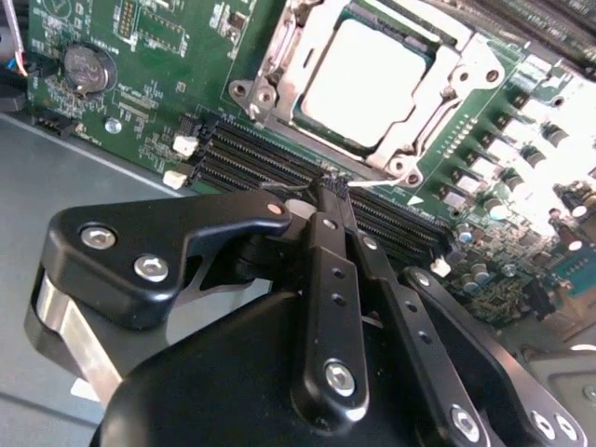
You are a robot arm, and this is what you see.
please estimate depth for the point at (304, 103)
In centimeters, please. Round it. Number only. Answer: 16
I'd like the distance from the camera to the point at (255, 115). In centimeters, please. Round it. Number only. Answer: 17
I'd like the distance from the camera to the point at (520, 144). In centimeters, please. Round it. Number only. Answer: 17
For the point at (262, 233) and the point at (391, 349), how much farther from the camera is the first? In centimeters, please. Round it. Number only. Answer: 2
What's the spatial distance between the point at (203, 150) and the point at (391, 349)? In centimeters, please. Round it. Number only. Answer: 13
